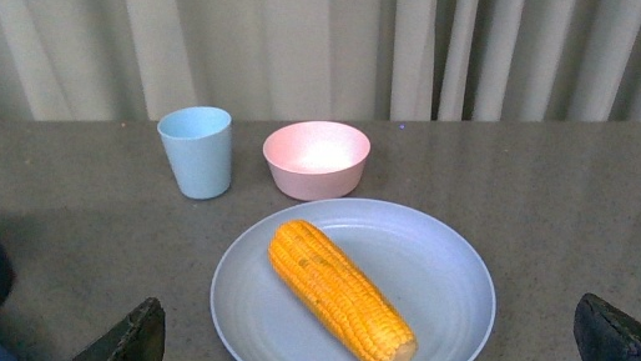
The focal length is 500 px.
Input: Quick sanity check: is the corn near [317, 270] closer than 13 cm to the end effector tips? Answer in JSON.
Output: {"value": false}
